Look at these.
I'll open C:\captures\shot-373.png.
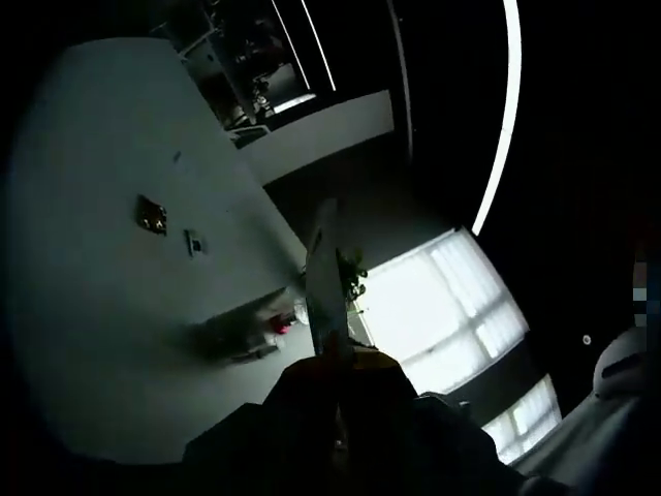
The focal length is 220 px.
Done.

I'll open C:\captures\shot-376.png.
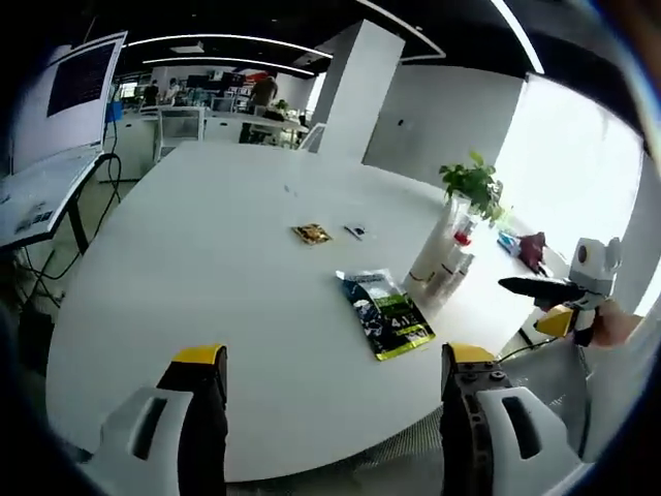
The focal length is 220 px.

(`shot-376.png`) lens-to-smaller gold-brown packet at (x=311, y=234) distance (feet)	1.4
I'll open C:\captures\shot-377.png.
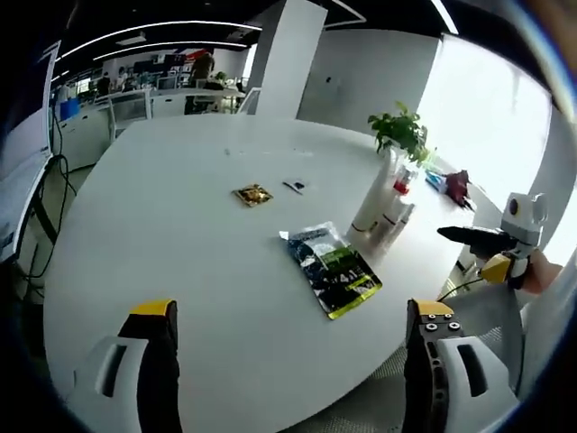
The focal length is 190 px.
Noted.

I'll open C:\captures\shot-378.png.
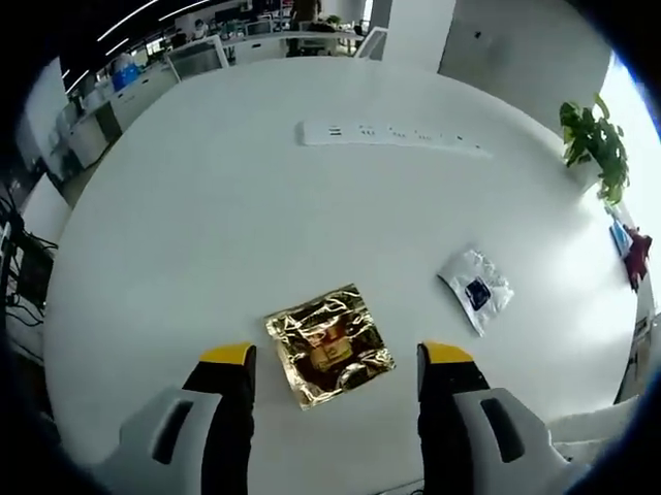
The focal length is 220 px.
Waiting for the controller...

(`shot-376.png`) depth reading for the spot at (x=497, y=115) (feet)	5.6
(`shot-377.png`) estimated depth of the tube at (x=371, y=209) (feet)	1.0
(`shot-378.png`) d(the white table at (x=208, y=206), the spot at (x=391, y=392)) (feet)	0.7
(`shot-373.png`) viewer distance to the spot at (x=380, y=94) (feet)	8.0
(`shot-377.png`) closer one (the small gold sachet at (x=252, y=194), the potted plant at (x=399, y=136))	small gold sachet
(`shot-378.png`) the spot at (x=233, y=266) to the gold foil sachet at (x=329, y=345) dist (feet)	0.3
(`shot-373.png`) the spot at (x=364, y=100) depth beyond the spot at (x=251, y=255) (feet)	5.9
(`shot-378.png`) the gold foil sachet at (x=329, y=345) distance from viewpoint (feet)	0.4
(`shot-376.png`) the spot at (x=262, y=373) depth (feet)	0.6
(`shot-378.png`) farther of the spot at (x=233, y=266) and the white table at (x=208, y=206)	white table at (x=208, y=206)
